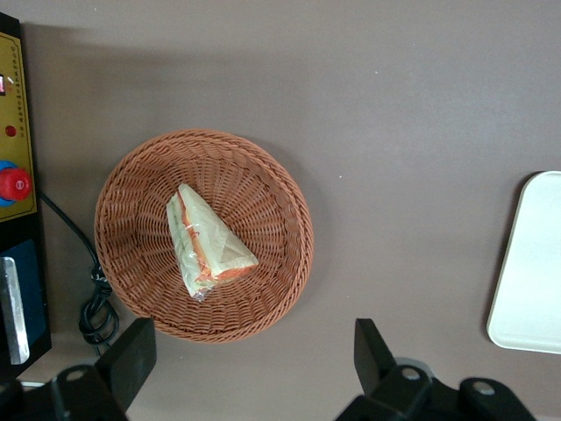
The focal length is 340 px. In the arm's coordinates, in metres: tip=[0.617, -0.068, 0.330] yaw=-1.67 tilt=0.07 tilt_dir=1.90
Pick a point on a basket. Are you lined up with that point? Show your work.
Basket: at (273, 289)
Going straight down, the gripper lands at: (287, 211)
Error right in the image ≈ -0.022 m
Error up in the image ≈ -0.116 m
Image right, in the arm's axes = (cos(yaw), sin(yaw)) = (cos(-1.67), sin(-1.67)) = (-0.099, -0.995)
Image up, in the arm's axes = (-sin(yaw), cos(yaw)) = (0.995, -0.099)
Move = error right · image right + error up · image up = -0.022 · (-0.099, -0.995) + (-0.116) · (0.995, -0.099) = (-0.113, 0.033) m
Goal = tip + move = (0.617, -0.068) + (-0.113, 0.033) = (0.504, -0.035) m
Length of the move = √((-0.113)² + 0.033²) = 0.118 m
Lined up (within 0.02 m)? 0.118 ≥ 0.02, so no
